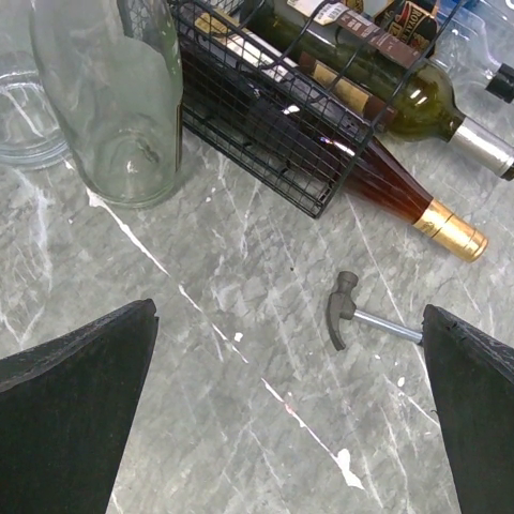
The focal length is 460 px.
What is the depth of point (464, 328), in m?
0.12
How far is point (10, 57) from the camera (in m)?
0.35
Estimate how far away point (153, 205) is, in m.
0.38
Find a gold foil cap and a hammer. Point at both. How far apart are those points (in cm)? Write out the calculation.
Gold foil cap: pixel (454, 235), depth ≈ 39.4 cm
Hammer: pixel (341, 305), depth ≈ 38.4 cm
Difference across the image ≈ 11.4 cm
Depth difference = 39.4 - 38.4 = 1.0 cm
Straight-line distance = sqrt(difference across the image^2 + depth difference^2) = sqrt(11.4^2 + 1.0^2) = 11.4 cm
